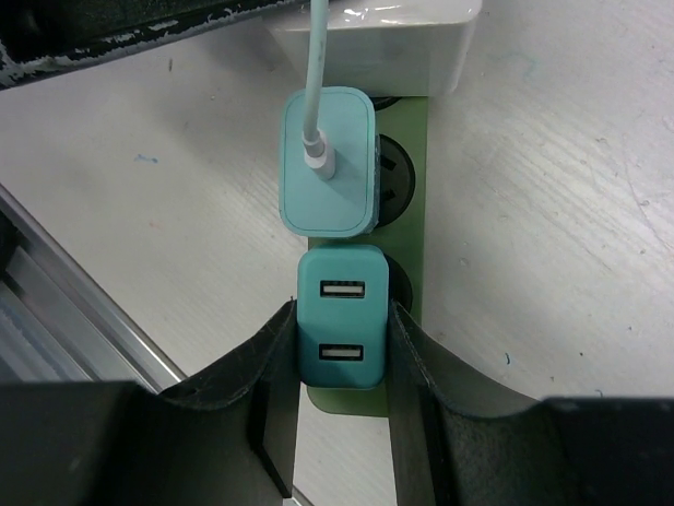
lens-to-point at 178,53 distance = 23.1 cm
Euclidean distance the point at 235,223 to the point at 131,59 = 11.2 cm
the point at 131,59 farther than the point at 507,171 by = 6.2 cm
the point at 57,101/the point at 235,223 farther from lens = the point at 57,101
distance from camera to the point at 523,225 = 17.9 cm
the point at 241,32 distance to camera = 21.7 cm
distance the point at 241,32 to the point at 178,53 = 3.9 cm
